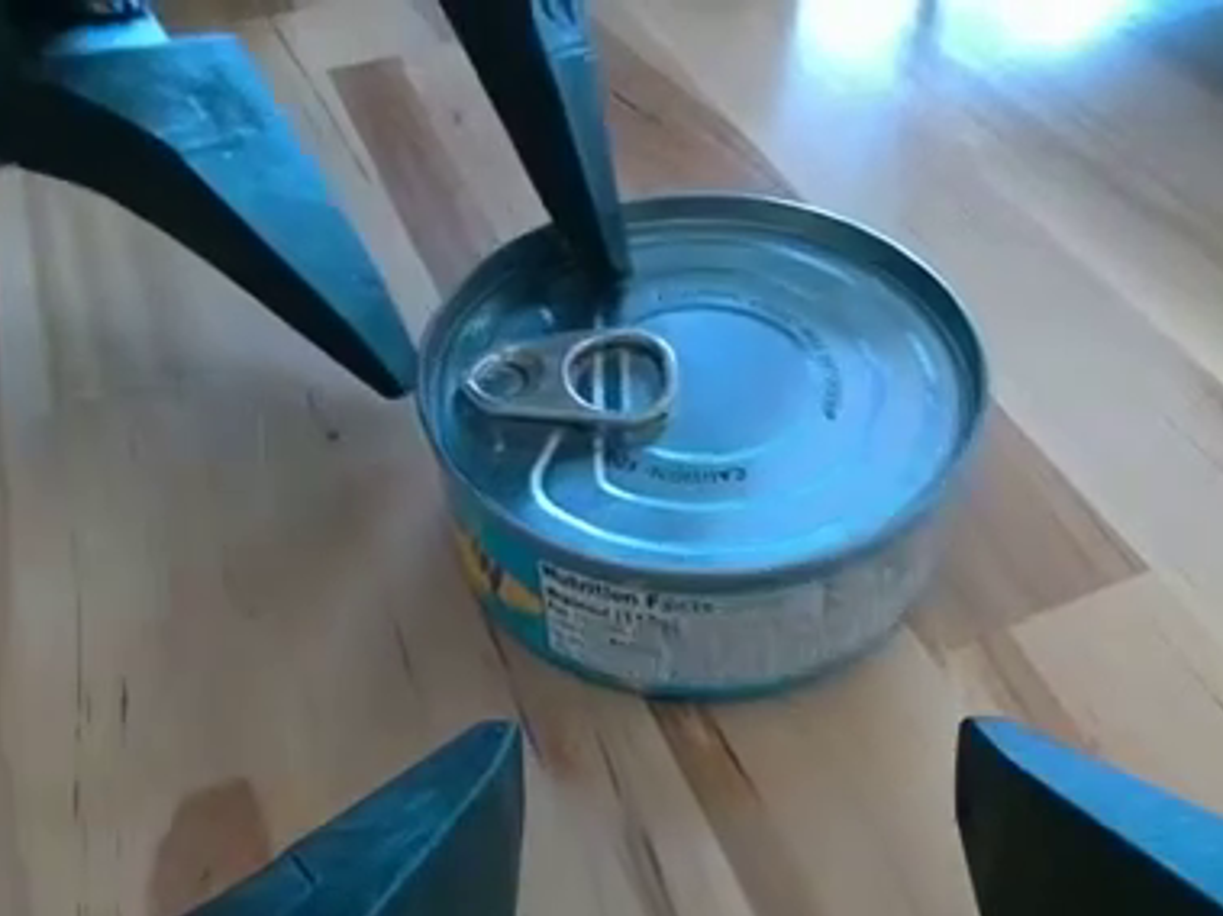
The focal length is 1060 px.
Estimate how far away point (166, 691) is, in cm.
16.2
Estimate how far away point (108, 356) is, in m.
0.21
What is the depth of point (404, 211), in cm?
24.2
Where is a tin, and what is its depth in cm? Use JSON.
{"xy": [705, 440], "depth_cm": 15.5}
